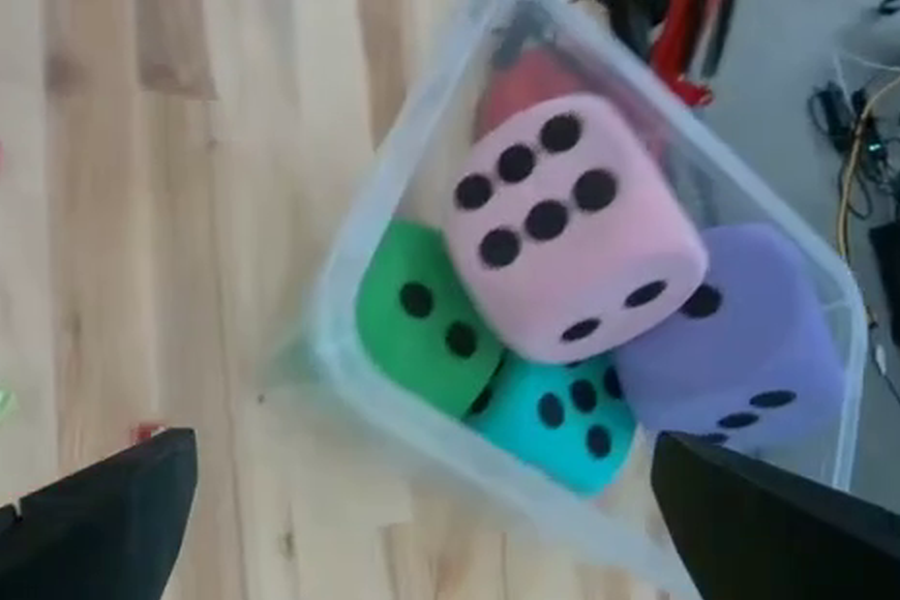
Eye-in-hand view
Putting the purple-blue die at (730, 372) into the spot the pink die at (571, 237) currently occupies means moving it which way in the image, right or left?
Left.
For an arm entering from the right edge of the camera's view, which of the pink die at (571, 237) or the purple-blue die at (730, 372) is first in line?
The purple-blue die.
